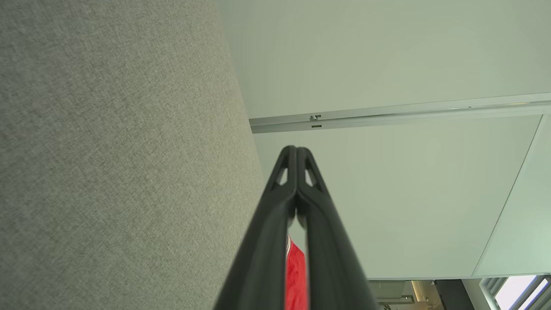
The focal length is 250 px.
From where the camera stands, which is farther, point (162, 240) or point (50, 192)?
point (162, 240)

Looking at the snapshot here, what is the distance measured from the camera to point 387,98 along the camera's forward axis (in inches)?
28.25

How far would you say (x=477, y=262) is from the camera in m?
1.072

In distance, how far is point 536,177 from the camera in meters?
0.795

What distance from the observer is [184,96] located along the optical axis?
0.228 m

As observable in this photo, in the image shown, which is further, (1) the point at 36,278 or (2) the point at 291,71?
(2) the point at 291,71

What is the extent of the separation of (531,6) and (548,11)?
5.1 cm

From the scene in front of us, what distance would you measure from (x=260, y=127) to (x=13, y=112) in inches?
28.88

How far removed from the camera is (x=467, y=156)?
0.787 metres

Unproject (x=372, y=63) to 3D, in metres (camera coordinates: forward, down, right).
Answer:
(0.665, -0.260, 0.274)

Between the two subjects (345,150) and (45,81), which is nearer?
(45,81)

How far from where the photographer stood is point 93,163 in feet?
0.478

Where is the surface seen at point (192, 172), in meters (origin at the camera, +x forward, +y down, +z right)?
(0.239, 0.017, -0.080)

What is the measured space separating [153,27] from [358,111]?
665 mm

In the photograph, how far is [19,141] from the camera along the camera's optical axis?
0.366ft

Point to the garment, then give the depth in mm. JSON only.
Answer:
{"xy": [296, 285], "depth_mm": 579}

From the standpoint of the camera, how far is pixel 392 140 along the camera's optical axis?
2.609ft

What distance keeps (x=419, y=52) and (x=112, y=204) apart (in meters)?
0.755
